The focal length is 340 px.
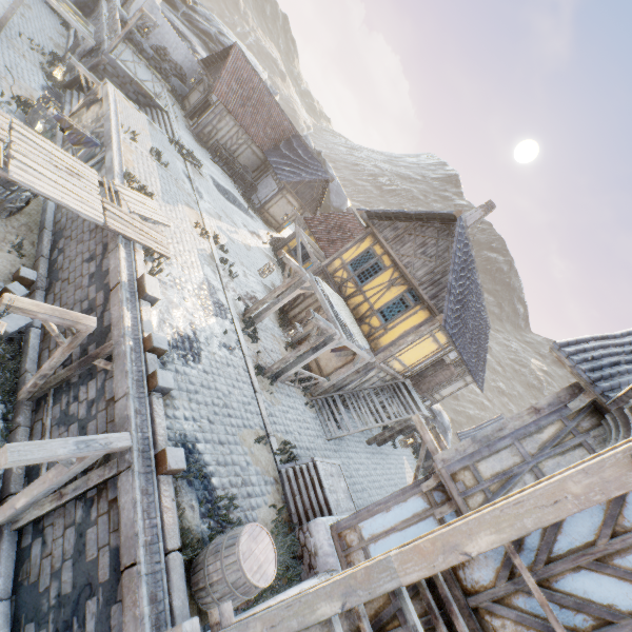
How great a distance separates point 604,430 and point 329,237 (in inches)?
701

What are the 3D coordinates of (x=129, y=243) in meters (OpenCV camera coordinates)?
(-5.29, -2.04, 9.52)

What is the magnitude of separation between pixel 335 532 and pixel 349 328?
6530 millimetres

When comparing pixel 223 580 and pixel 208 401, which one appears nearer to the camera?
pixel 223 580

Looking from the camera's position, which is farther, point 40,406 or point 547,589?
point 40,406

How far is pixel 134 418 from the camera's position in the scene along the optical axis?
6325 millimetres

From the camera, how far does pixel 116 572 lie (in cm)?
534

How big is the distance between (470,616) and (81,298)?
10.3 meters

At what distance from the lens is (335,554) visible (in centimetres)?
739

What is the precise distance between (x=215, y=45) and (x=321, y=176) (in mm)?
24426

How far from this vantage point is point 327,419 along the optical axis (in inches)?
523

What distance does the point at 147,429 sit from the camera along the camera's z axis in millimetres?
6443

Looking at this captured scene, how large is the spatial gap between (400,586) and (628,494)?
94.0 inches

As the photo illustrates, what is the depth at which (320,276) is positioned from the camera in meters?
16.6

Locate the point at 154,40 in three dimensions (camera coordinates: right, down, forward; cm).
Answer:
(-1165, -1984, 2425)

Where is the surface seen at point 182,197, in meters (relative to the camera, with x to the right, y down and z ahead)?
(-5.98, -5.31, 15.10)

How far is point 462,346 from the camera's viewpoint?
14872mm

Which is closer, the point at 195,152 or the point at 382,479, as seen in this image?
the point at 382,479

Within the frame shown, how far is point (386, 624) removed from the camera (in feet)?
12.7

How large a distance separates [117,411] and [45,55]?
2428cm

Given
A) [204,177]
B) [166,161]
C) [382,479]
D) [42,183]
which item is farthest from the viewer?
[204,177]

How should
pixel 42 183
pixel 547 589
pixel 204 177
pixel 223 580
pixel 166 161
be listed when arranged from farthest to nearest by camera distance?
pixel 204 177, pixel 166 161, pixel 42 183, pixel 223 580, pixel 547 589

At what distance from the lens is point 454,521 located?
11.8ft
